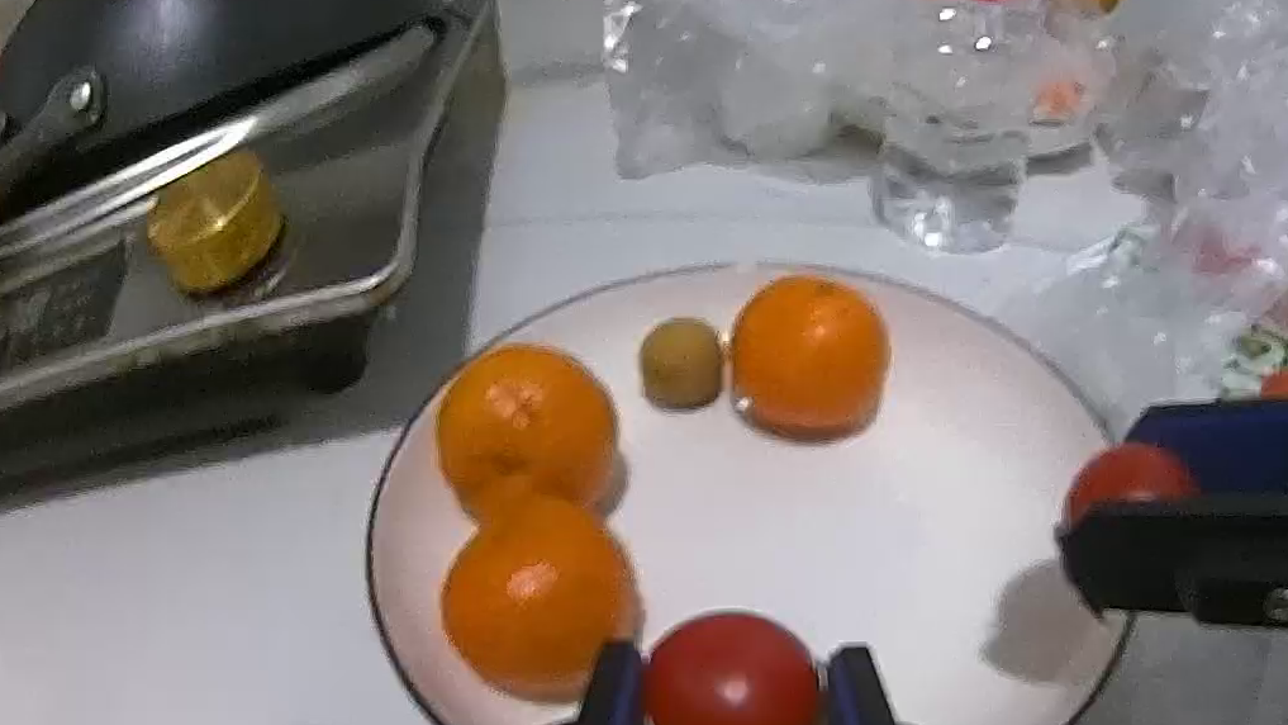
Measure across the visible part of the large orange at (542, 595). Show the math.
Physical span ~ 3.8 cm
Endpoints: (476, 670), (604, 527)
Apparent span = sqrt((604 - 476)**2 + (670 - 527)**2) = 192 px
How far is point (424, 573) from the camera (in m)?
0.160
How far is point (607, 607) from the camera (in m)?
0.145
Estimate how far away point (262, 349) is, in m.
0.214
